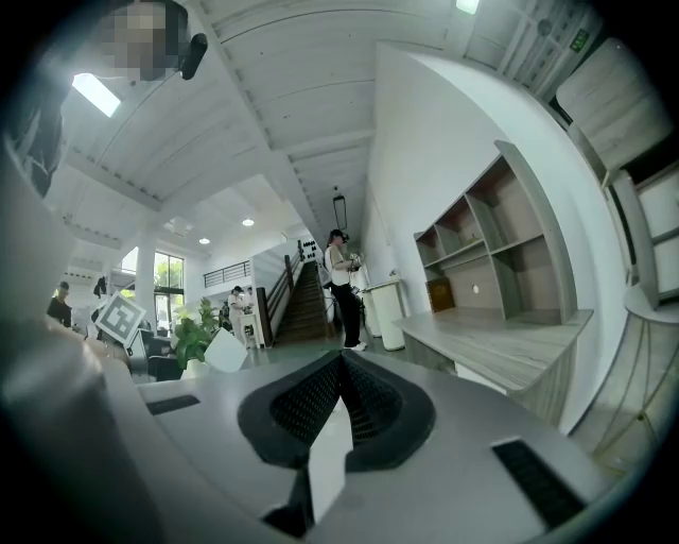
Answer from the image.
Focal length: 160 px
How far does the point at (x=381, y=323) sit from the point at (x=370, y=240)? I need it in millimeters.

roughly 2129 mm

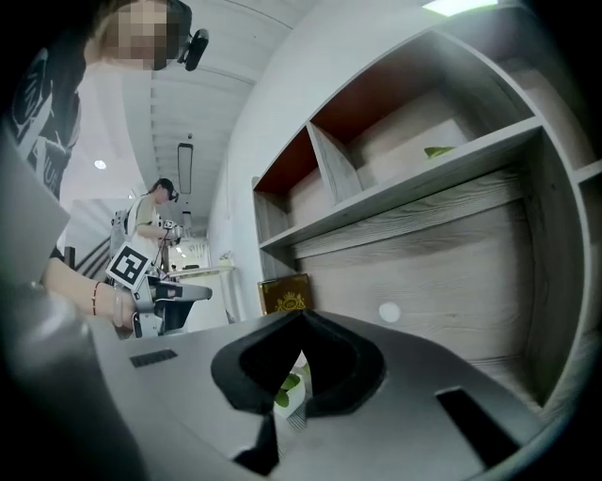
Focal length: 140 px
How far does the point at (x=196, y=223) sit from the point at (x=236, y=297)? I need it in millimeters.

roughly 3341 mm

